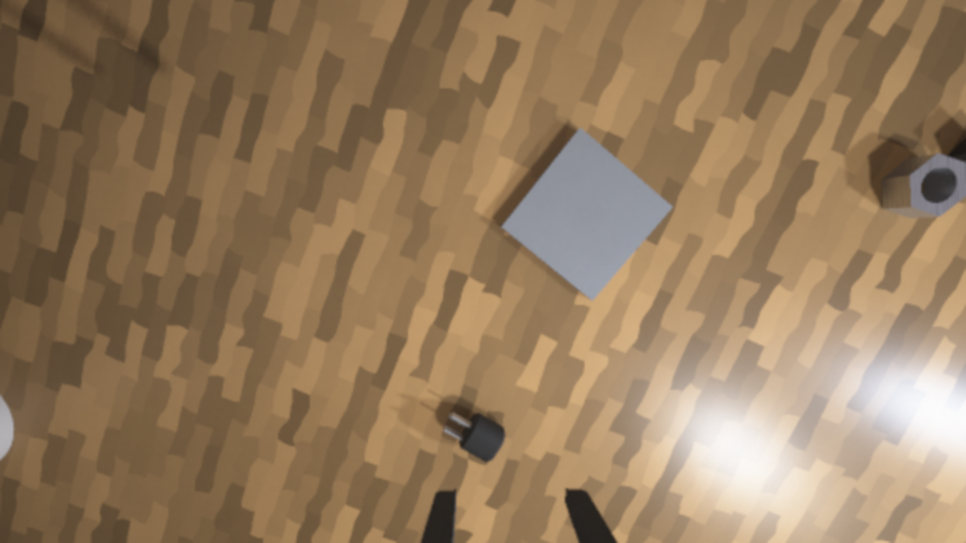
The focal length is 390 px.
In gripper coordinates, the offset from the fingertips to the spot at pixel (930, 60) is 31.8 centimetres to the right, 20.2 centimetres up and 19.7 centimetres forward.
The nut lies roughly 39.6 centimetres from the fingertips.
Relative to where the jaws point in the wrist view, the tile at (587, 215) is 9.2 centimetres up.
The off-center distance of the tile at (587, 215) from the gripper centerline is 7.4 centimetres to the right.
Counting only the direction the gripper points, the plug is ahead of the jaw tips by 18.0 centimetres.
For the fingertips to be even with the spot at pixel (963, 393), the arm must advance 19.8 centimetres.
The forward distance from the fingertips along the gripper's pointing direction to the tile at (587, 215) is 19.5 centimetres.
